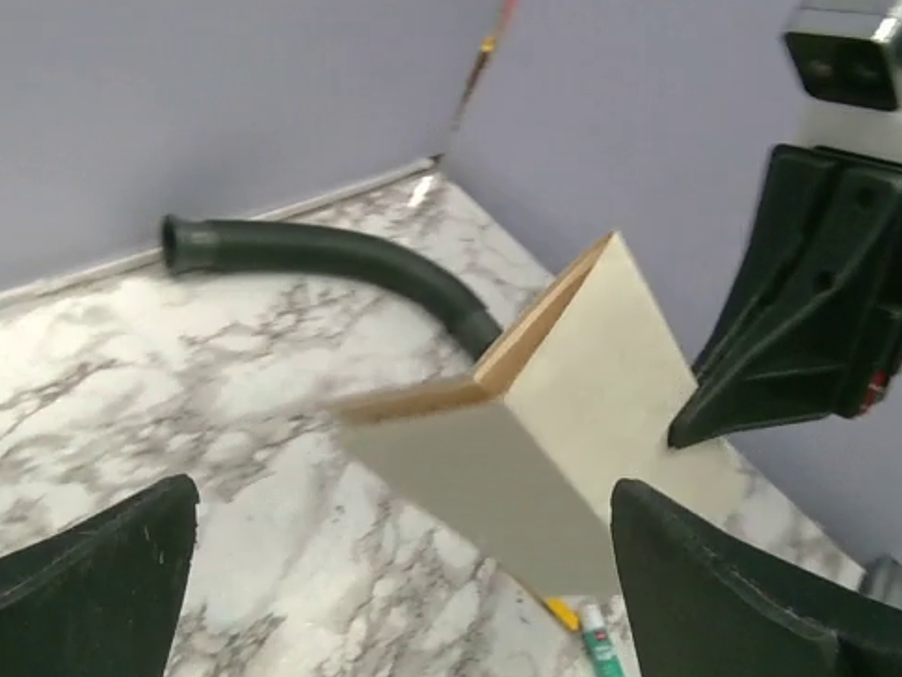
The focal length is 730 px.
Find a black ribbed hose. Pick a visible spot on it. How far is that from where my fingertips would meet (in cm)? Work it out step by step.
Where the fingertips would meet: pixel (402, 495), depth ≈ 14.9 cm
Black ribbed hose: pixel (225, 246), depth ≈ 67.4 cm
Forward = object depth - fingertip depth = 67.4 - 14.9 = 52.5 cm
Right of the fingertips ≈ -18.8 cm
Down from the fingertips ≈ -16.4 cm
Straight-line distance = √(forward² + right² + down²) = √(52.5² + (-18.8)² + (-16.4)²) = 58.1 cm
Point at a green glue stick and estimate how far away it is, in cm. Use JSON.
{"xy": [601, 650], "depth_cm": 61.0}
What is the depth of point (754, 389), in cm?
29.6
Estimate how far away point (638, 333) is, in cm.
25.4
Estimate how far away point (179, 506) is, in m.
0.141
